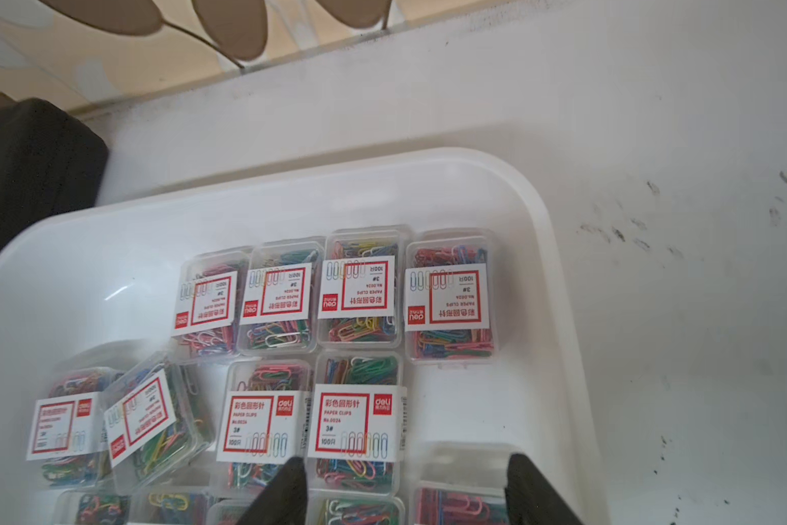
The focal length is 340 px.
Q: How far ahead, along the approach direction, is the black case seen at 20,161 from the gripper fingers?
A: 23.0cm forward.
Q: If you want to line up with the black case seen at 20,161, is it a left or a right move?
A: Left, as far as I can tell.
